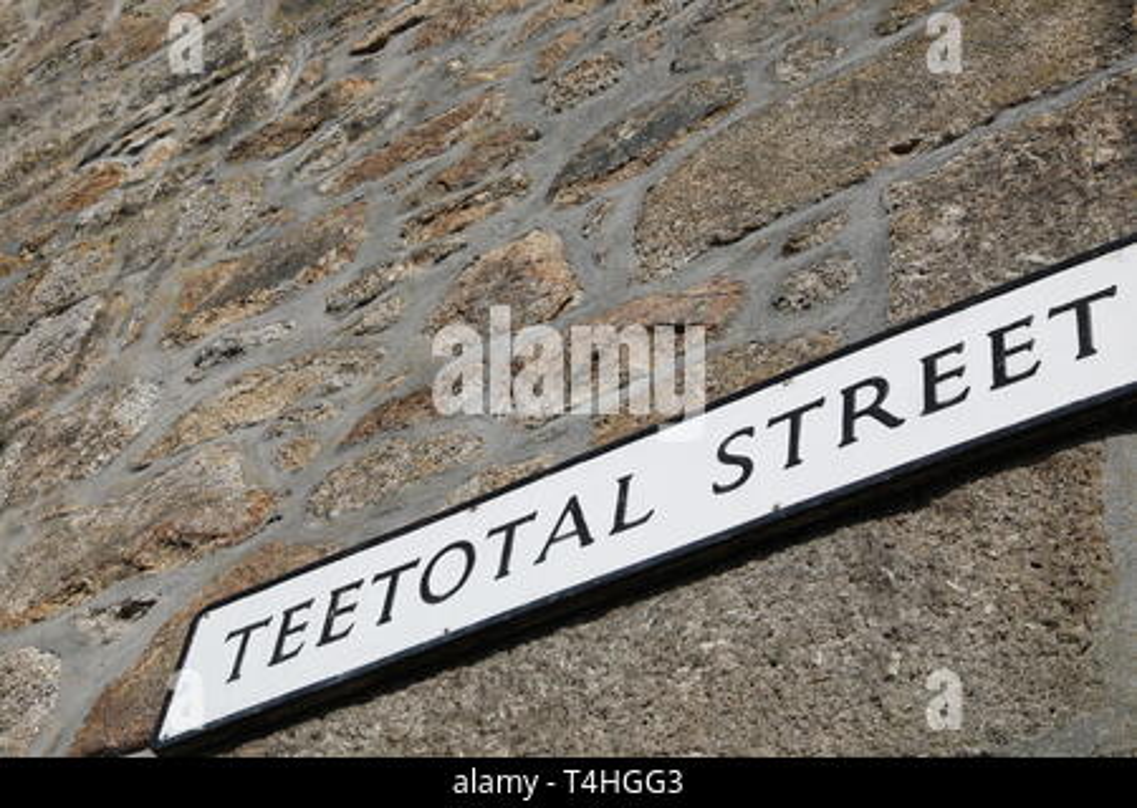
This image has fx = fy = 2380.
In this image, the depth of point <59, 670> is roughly 3.50 meters.
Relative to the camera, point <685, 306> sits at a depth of 3.30 meters.
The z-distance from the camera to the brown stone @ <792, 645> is 2.71 meters.
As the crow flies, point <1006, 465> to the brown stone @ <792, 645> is 0.32 meters.
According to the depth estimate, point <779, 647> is 2.72 meters from the camera.
